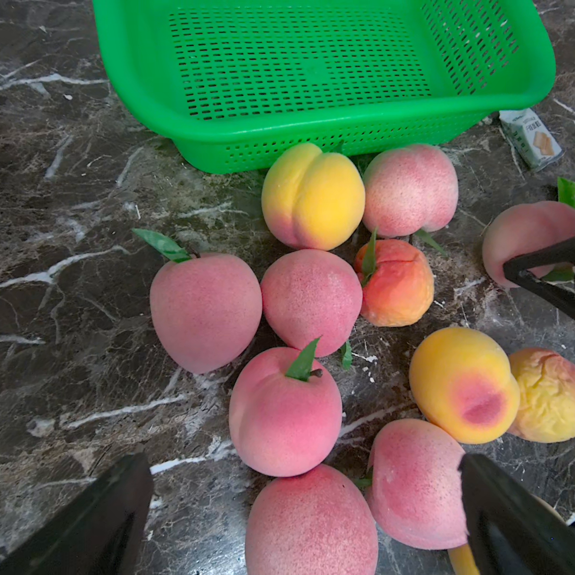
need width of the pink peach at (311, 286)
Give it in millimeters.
~74 mm.
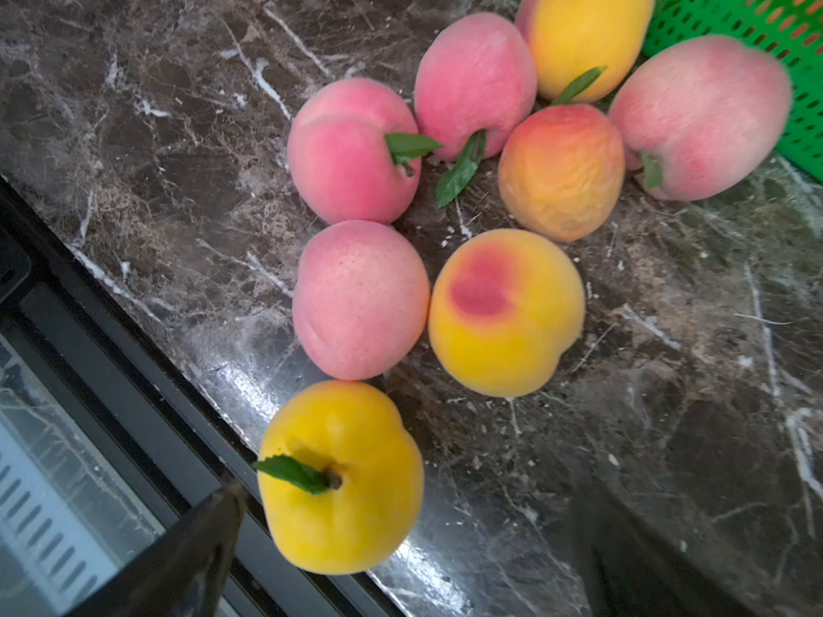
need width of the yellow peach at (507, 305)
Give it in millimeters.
~69 mm.
